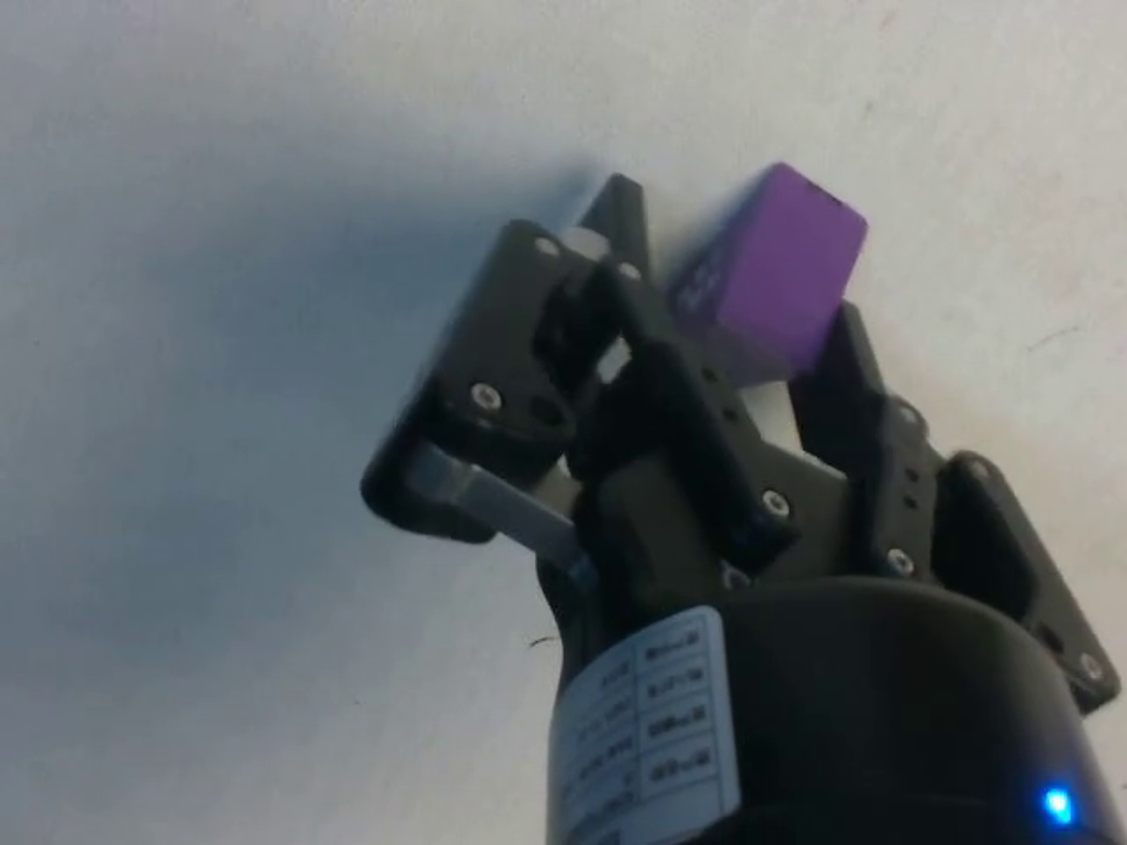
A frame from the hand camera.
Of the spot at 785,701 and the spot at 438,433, the spot at 785,701 is higher.
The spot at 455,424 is 114 mm above the table.
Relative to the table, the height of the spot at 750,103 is 0 mm.
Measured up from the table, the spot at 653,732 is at 159 mm.
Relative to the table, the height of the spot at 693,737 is 162 mm.
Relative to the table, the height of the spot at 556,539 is 120 mm.
